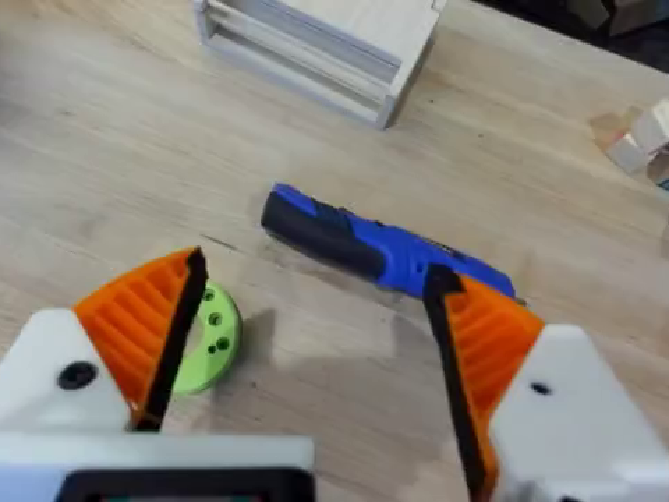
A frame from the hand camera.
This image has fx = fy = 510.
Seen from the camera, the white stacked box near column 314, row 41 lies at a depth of 429 mm.
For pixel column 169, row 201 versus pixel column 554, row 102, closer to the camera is pixel column 169, row 201.
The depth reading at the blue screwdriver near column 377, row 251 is 371 mm.
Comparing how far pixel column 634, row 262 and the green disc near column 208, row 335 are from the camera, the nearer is the green disc near column 208, row 335.
